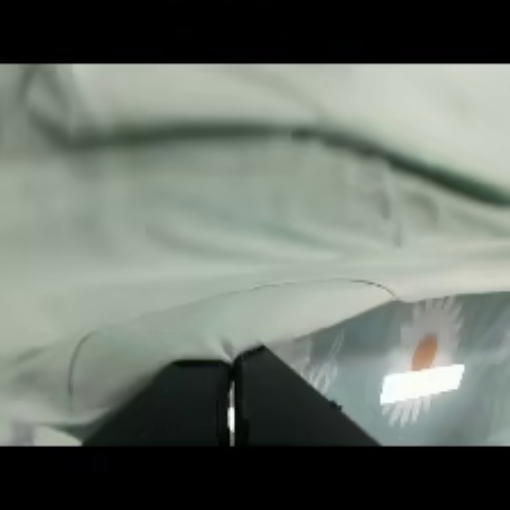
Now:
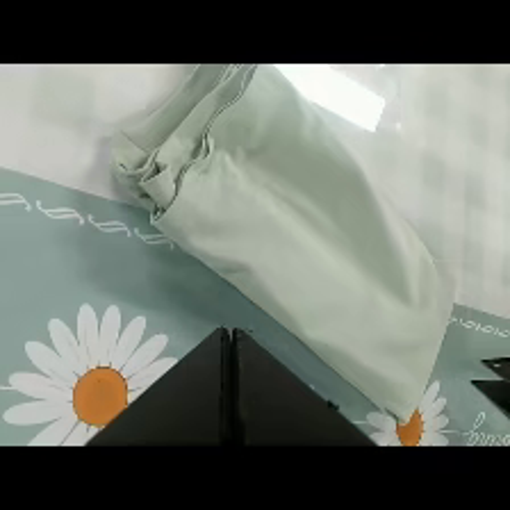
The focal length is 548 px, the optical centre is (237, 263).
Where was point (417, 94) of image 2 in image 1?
out of view
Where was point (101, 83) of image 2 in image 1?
out of view
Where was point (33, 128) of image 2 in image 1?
out of view
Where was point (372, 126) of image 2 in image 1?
out of view
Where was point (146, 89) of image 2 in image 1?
out of view
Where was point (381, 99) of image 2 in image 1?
out of view
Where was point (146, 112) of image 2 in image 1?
out of view
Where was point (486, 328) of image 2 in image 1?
out of view
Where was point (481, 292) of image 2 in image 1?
out of view
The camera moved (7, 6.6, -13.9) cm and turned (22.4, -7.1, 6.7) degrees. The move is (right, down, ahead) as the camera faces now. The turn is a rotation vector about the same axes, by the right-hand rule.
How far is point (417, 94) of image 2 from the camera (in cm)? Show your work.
Same point in image 1: out of view, so can't triangulate
Depth ≈ 59.1 cm
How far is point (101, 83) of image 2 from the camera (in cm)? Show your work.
Same point in image 1: out of view, so can't triangulate
Depth ≈ 38.3 cm
